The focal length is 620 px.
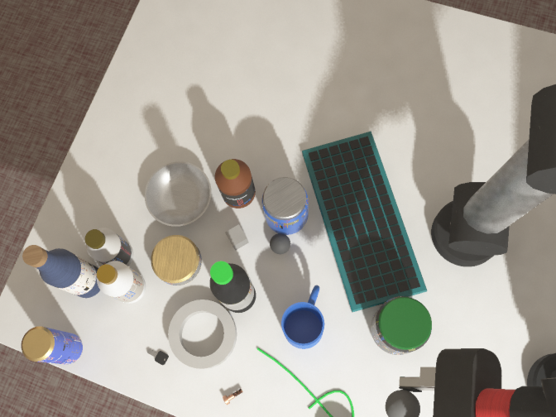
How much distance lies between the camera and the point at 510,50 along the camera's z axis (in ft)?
3.882

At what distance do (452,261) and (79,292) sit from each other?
628 mm

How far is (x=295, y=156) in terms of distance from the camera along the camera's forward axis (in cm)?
114.6

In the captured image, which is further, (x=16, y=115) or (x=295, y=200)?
(x=16, y=115)

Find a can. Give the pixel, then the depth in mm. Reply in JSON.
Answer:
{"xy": [176, 260], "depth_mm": 1067}

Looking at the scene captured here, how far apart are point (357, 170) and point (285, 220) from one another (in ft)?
0.606

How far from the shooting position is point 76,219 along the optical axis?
113.2 centimetres

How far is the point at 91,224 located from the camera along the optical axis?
1.128 meters

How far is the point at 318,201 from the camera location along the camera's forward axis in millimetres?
1107

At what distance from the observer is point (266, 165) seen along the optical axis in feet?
3.753

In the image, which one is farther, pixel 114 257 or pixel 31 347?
pixel 114 257

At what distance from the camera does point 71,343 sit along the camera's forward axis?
3.324 feet

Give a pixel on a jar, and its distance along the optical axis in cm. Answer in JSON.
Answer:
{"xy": [401, 325], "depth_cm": 94.8}

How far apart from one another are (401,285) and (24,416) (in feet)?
3.787

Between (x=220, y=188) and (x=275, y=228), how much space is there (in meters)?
0.121

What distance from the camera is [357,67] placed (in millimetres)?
1189

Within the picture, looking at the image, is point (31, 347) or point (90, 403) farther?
point (90, 403)

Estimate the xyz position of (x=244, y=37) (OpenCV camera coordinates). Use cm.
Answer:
(-6.5, -33.4, 121.9)

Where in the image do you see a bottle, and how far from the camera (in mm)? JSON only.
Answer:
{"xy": [64, 270], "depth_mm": 942}

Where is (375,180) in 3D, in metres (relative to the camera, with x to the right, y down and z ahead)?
(0.171, -0.049, 1.108)
